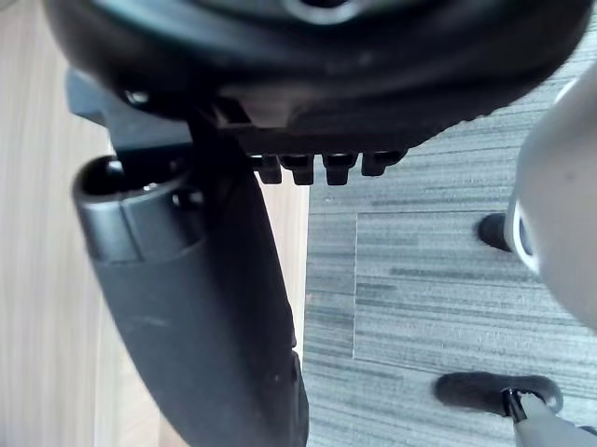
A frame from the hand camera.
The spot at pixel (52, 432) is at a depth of 24.7 cm.
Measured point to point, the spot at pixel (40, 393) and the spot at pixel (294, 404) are 31.9 cm apart.
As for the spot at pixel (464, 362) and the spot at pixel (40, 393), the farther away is the spot at pixel (464, 362).
